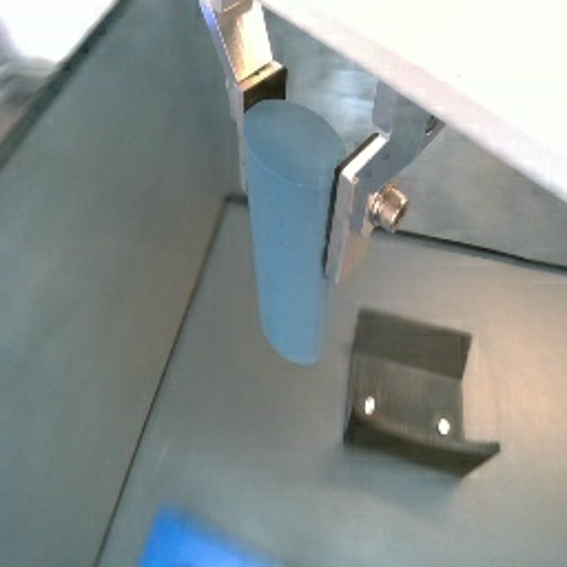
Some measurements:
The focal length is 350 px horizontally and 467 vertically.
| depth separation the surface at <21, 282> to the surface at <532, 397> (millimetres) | 74 |
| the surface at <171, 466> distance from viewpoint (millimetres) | 356 |
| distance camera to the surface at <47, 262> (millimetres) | 315 |
